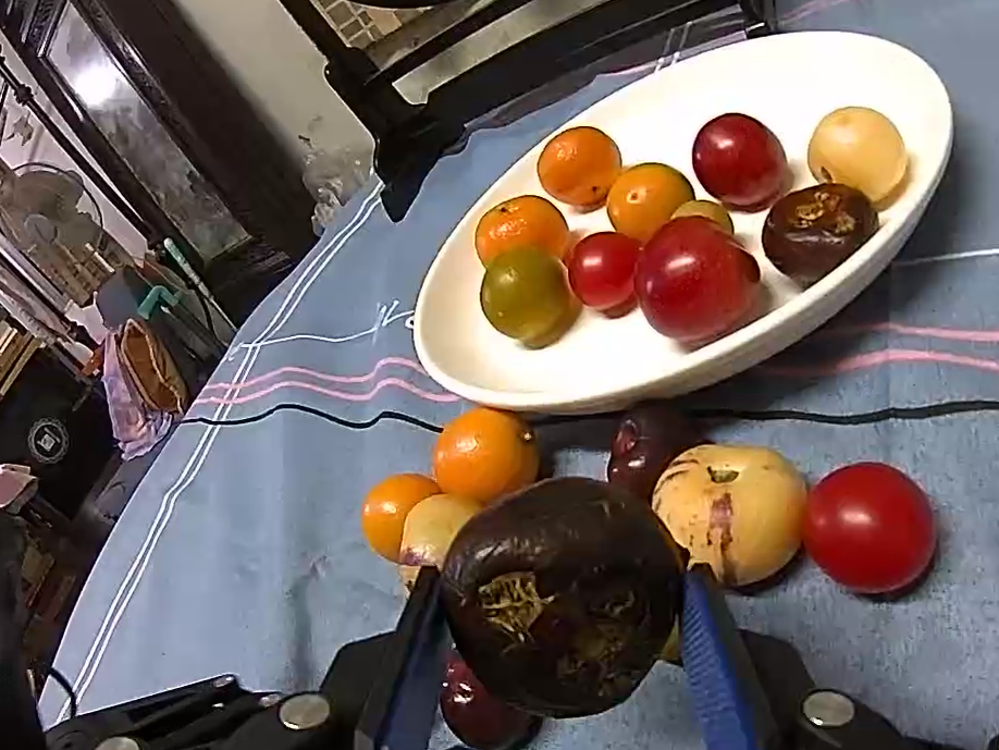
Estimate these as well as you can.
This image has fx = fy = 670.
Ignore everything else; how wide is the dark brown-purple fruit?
Maybe 1.7 inches.
